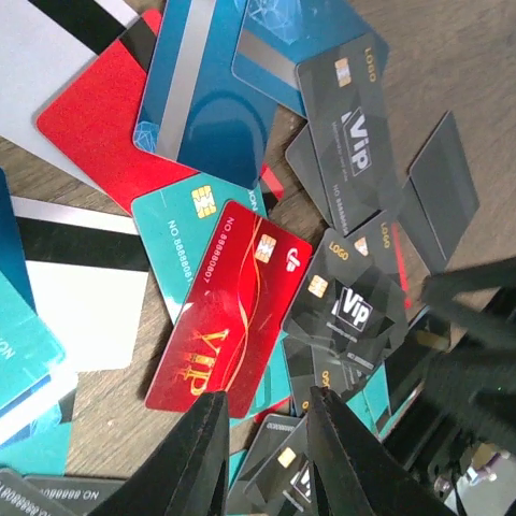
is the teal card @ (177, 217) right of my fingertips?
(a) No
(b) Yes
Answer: a
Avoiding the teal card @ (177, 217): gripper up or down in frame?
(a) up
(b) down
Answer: b
